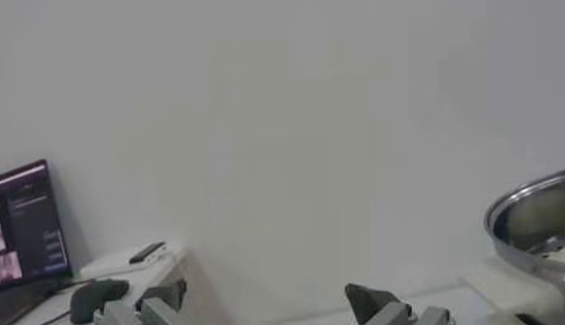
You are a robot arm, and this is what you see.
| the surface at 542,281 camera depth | 336mm. |
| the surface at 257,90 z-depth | 738mm. |
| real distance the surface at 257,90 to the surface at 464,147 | 364mm. |
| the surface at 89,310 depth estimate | 527mm. |
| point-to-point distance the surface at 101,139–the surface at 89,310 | 376mm. |
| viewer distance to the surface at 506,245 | 371mm. |
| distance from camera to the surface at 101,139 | 790mm. |
